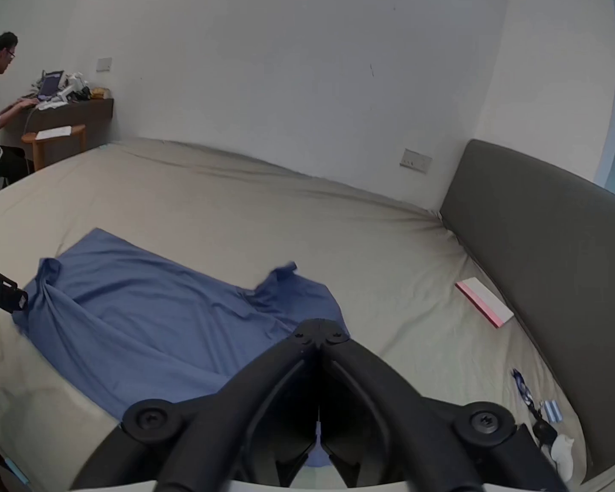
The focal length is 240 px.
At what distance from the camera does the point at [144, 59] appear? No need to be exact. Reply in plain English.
965 mm, roughly.

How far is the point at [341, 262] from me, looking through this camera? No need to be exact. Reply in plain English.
About 676 mm from the camera.

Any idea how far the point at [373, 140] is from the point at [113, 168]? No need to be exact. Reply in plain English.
Roughly 1283 mm.

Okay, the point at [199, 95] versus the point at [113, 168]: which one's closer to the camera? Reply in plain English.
Closer: the point at [113, 168]

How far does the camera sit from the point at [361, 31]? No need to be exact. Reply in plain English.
I'd estimate 862 mm.

